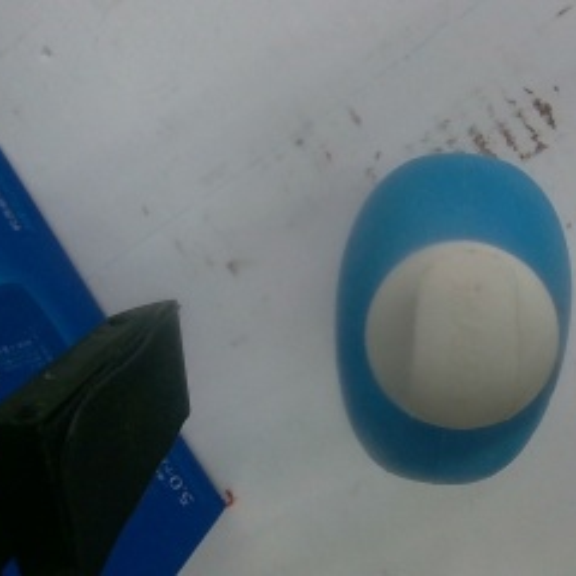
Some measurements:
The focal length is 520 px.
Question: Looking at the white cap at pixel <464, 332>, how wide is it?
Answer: The real-world width of the white cap at pixel <464, 332> is close to 32 millimetres.

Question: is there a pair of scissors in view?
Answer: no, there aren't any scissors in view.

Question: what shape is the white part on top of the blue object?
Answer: it's round, like a circle.

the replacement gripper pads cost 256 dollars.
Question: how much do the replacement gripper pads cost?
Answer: 256 dollars

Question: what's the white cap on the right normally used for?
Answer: it's used to close a container so the contents don't spill.

